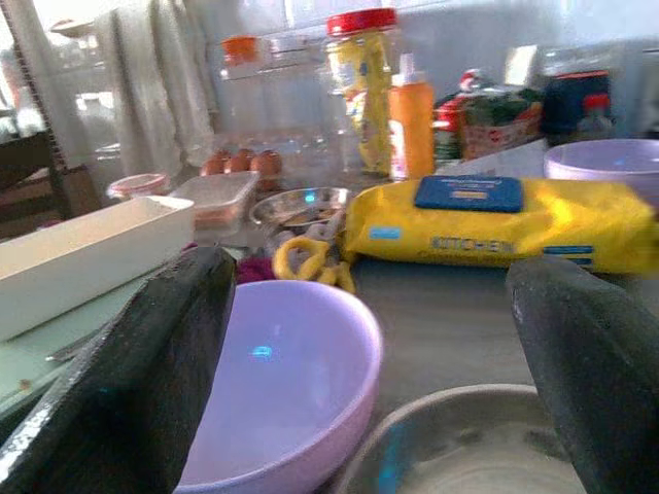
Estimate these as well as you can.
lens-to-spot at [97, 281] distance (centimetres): 35.9
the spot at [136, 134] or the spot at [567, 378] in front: spot at [567, 378]
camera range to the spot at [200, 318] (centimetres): 7.4
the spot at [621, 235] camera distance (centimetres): 28.0
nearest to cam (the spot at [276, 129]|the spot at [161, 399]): spot at [161, 399]
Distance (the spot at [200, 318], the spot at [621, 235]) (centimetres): 30.3
